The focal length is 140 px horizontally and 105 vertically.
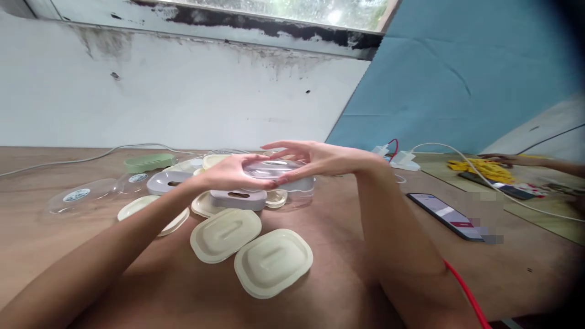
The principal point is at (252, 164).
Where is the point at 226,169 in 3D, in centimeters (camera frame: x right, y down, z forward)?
(-4.3, 1.0, 23.5)

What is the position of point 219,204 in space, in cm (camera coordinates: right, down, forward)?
(-7.3, 11.6, 31.9)

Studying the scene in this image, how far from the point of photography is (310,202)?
1.262 ft

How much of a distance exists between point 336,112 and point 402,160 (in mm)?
368

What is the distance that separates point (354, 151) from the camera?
195 millimetres

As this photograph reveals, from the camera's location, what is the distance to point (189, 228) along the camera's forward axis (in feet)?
0.995

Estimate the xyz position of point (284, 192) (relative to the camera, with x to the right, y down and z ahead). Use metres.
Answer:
(0.082, 0.094, 0.375)

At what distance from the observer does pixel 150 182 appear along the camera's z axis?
1.151 feet

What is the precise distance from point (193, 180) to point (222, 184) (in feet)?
0.137

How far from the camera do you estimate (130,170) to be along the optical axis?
16.39 inches

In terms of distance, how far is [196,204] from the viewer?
34.2 cm

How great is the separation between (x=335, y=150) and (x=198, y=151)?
0.459 m

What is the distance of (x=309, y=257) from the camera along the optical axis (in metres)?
0.254

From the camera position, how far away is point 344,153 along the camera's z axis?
195mm

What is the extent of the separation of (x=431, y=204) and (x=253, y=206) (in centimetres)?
50.8

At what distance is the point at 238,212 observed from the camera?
1.016 feet
